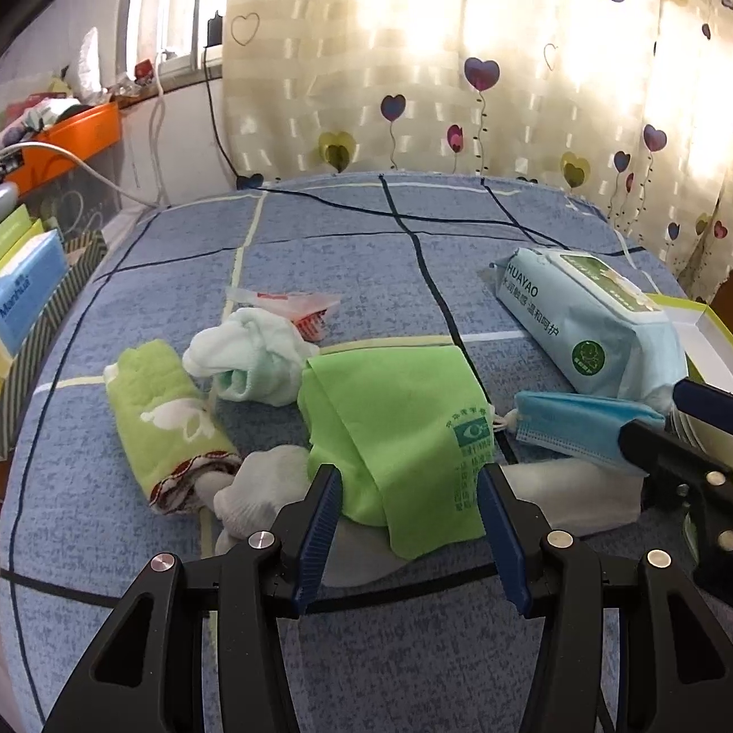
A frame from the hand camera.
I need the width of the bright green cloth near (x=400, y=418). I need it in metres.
~0.075 m
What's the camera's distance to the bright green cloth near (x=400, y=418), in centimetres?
~13.9 cm
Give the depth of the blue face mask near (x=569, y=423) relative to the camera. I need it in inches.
~6.5 in
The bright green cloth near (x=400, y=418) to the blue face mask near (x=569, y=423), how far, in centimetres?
~9.0 cm
